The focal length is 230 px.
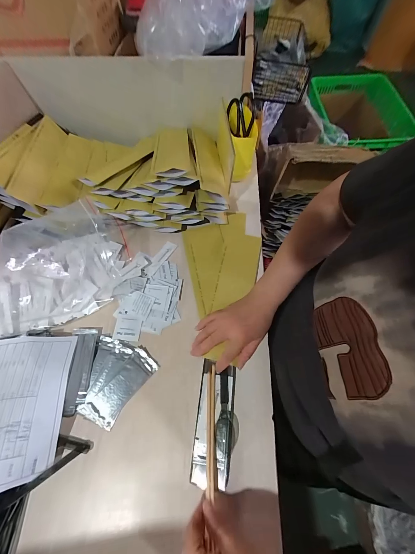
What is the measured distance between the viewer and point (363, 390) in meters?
0.22

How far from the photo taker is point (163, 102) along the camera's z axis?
0.59m

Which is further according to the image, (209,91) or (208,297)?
(209,91)

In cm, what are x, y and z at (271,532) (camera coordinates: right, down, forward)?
(8.6, 34.1, 30.9)

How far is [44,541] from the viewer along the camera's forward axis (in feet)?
1.02

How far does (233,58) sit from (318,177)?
68.6 centimetres

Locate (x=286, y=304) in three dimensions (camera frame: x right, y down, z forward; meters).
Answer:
(0.137, 0.048, 0.400)

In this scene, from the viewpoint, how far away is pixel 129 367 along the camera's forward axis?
40.5 centimetres

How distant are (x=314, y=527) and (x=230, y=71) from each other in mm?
1378

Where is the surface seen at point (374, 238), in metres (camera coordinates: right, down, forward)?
(0.174, -0.040, 0.241)

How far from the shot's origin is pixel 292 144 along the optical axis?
89.8 centimetres

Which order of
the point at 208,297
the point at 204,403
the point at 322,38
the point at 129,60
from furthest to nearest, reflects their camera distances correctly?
the point at 322,38
the point at 129,60
the point at 208,297
the point at 204,403

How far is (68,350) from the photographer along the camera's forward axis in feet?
1.31

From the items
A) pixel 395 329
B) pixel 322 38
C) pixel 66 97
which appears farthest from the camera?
pixel 322 38

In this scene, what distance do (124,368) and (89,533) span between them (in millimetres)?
211

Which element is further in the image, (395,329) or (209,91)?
(209,91)

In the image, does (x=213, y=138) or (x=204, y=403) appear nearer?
(x=204, y=403)

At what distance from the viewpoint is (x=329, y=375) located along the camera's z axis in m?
0.26

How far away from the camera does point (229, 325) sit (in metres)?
0.38

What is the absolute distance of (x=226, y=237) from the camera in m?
0.53

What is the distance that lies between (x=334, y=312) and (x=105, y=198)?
1.589 feet

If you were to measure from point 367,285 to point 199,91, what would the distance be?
603 millimetres

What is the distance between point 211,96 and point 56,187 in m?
0.44
